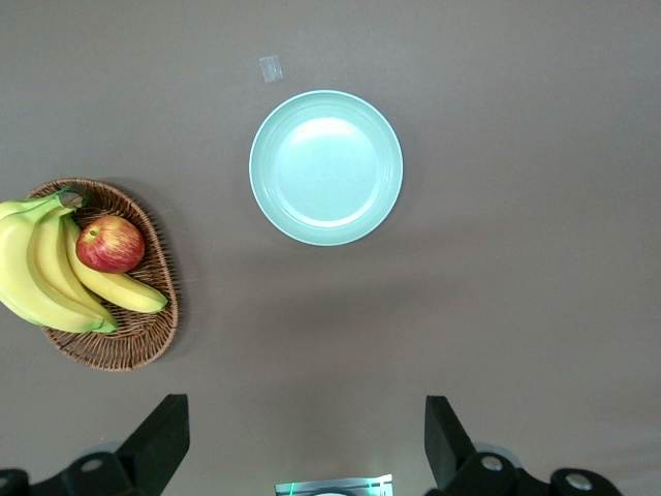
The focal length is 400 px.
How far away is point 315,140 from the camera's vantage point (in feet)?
1.718

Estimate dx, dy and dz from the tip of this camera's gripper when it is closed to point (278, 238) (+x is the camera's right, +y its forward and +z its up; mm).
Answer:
(-67, 397, 82)

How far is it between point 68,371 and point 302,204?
452 millimetres

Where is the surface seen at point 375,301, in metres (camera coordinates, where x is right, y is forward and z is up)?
(0.061, 0.583, -0.071)

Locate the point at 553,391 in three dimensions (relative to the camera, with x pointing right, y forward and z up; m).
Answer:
(0.341, 0.617, -0.215)

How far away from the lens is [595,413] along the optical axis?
0.626 meters

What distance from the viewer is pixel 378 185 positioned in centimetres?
53.5

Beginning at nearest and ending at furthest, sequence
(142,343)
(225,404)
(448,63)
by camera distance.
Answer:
(448,63), (142,343), (225,404)

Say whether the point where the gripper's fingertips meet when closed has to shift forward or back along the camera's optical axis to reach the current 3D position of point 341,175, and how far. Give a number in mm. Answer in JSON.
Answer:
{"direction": "forward", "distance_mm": 370}

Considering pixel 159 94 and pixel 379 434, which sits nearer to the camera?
pixel 159 94

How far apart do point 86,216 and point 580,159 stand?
67.4 centimetres

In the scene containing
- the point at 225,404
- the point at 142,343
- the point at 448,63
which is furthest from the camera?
the point at 225,404

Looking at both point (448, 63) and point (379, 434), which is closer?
point (448, 63)

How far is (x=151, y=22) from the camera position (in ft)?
1.623

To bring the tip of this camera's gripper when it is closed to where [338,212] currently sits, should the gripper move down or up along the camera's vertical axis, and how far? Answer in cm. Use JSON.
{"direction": "up", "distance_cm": 11.7}

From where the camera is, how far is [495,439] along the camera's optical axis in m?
0.639

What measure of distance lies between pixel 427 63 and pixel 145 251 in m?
0.450

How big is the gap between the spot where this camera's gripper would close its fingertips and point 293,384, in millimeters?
479

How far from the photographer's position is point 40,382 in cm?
62.1

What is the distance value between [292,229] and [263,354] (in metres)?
0.204

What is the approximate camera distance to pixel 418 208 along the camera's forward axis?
0.549 metres

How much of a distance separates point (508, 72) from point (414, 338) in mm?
382

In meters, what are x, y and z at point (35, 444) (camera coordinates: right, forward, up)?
(-0.488, 0.650, -0.314)

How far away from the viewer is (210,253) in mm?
567

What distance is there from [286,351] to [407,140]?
351mm

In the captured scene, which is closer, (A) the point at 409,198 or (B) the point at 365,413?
(A) the point at 409,198

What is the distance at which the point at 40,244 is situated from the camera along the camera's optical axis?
477 millimetres
